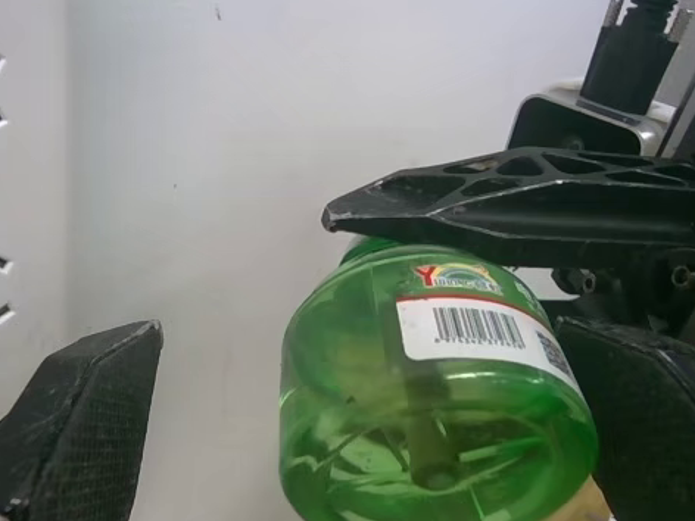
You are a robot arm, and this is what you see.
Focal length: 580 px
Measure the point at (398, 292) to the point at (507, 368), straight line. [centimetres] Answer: 1.9
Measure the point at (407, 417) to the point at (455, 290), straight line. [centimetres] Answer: 2.1
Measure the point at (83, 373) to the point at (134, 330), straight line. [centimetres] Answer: 2.6
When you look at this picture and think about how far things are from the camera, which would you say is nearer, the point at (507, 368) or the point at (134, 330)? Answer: point at (507, 368)
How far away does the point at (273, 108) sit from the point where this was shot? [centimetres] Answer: 24.8
